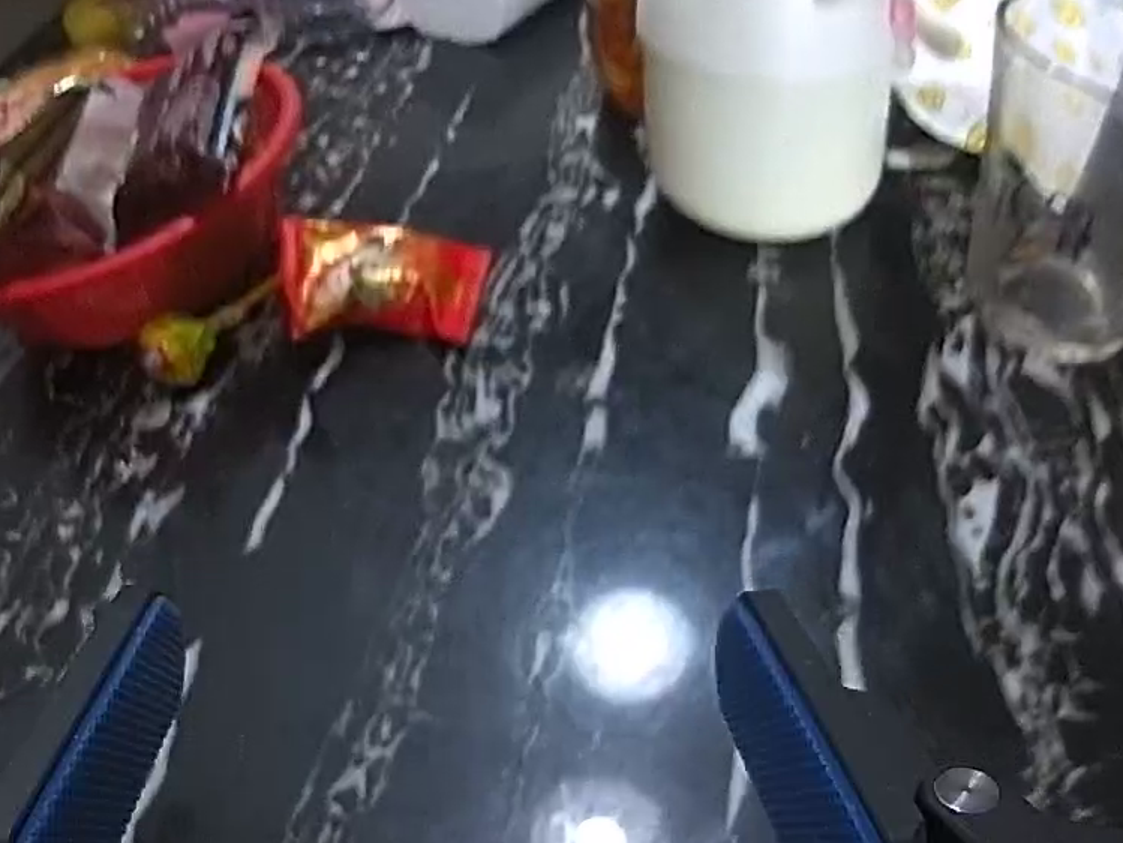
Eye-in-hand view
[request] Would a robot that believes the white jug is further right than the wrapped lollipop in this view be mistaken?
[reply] No
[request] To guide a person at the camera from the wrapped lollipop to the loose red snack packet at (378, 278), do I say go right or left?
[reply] Right
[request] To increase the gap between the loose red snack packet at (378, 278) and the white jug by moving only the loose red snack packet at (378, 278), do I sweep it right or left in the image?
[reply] Left
